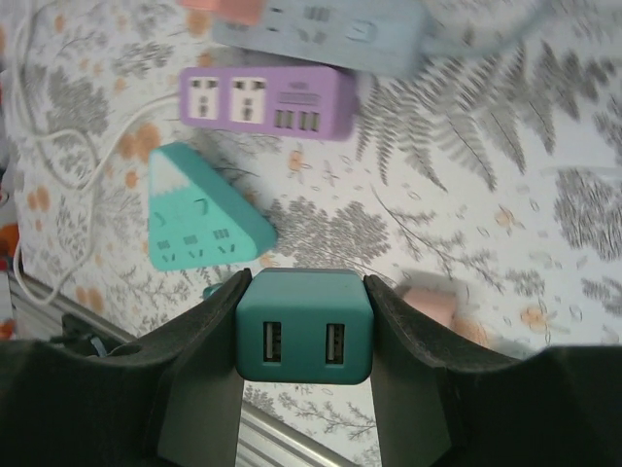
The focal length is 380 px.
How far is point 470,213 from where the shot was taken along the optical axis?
252 mm

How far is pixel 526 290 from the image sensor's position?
242mm

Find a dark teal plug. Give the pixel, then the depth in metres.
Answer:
[303,326], 0.107 metres

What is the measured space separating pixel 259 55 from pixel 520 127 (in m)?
0.211

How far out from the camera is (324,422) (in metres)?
0.354

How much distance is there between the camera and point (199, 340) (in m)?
0.081

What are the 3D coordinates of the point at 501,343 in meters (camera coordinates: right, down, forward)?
(0.127, 0.075, 0.256)

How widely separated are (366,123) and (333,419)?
260 mm

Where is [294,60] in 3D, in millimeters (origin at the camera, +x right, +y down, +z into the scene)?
(-14, -135, 301)

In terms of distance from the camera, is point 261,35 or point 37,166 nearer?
point 261,35

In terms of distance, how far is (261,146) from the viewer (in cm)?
33.5

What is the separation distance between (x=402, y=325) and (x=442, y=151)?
0.190 meters

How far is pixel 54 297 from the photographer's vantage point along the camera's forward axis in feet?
2.020

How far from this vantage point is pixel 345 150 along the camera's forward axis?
0.960 ft

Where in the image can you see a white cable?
(39, 146)

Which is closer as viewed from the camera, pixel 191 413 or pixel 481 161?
pixel 191 413

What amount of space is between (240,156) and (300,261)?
0.365ft

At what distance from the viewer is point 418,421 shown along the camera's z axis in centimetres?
7.1

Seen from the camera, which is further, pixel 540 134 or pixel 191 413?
pixel 540 134
